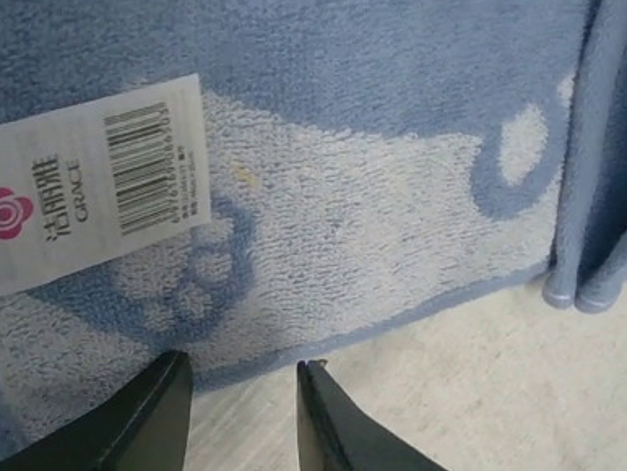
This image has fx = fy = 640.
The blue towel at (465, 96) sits 8 cm from the gripper's fingertips.
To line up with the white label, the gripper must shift left.
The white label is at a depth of 12 cm.
